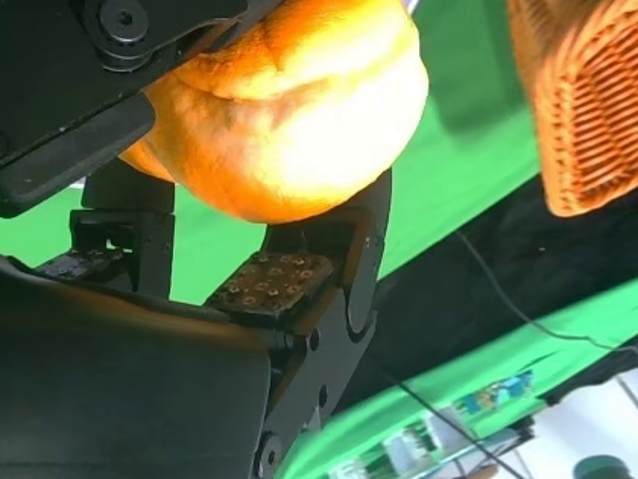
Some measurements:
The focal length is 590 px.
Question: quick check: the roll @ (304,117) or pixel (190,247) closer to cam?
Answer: It looks like the roll @ (304,117) is nearer.

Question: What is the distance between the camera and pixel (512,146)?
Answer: Looks like 42.8 centimeters.

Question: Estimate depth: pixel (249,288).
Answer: 10.9 centimeters, roughly.

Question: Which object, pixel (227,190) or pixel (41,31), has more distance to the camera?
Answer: The more distant is pixel (227,190).

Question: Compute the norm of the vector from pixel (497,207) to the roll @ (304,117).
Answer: About 65.3 centimeters.

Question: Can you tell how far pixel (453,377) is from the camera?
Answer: Its depth is about 76.4 centimeters.

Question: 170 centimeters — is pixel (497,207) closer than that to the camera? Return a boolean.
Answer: True

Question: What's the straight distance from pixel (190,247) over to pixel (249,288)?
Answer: Estimated: 24.6 centimeters.

